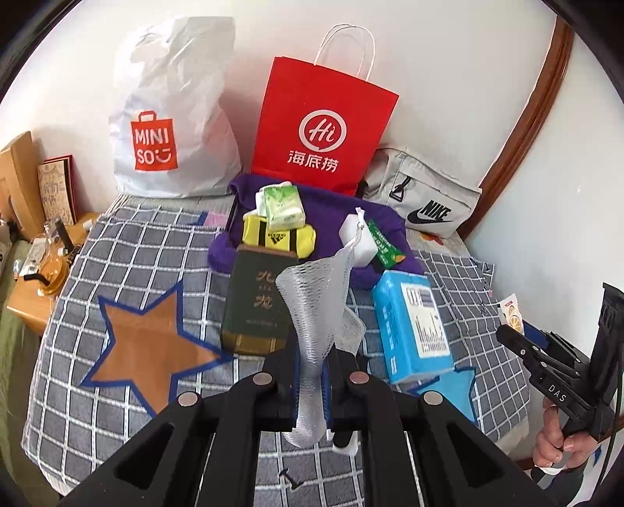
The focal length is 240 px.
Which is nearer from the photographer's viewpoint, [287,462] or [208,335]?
[287,462]

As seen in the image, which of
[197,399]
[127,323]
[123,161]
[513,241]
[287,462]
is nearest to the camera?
[197,399]

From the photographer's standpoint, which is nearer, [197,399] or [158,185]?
[197,399]

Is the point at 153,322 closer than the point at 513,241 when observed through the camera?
Yes

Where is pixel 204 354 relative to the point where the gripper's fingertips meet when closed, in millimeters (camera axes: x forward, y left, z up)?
(116, 119, -61)

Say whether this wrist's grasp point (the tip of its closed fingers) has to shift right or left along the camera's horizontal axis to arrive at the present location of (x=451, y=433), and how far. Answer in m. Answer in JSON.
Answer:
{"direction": "right", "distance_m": 0.043}

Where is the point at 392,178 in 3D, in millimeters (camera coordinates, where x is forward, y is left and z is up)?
(483, -189, 206)

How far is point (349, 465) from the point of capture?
20.6 centimetres

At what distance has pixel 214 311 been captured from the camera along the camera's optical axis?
280 mm

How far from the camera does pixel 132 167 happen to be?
297 mm

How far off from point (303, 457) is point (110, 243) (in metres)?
0.394

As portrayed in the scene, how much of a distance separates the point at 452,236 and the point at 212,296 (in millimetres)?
676

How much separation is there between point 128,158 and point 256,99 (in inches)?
10.93

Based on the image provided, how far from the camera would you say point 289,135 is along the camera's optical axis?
0.379 meters

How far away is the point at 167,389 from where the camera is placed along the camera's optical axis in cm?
20.4

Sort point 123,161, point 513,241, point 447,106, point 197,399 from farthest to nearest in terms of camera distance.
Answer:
point 513,241 → point 447,106 → point 123,161 → point 197,399

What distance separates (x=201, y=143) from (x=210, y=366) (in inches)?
11.92

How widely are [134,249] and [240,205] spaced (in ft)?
0.646

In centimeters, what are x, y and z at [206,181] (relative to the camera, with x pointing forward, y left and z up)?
(36.9, 17.6, 15.4)

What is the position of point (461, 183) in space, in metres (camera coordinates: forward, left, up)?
(0.486, -0.389, 0.222)

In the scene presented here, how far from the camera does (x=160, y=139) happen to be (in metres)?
0.261

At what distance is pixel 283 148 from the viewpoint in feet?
1.304

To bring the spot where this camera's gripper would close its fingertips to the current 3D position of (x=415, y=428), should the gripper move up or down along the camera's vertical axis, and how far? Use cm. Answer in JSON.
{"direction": "down", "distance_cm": 1.7}

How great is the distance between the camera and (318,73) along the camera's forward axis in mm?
289

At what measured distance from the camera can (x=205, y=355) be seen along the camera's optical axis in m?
0.246

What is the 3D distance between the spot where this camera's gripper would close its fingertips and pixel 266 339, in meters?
0.107

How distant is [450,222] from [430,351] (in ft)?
1.350
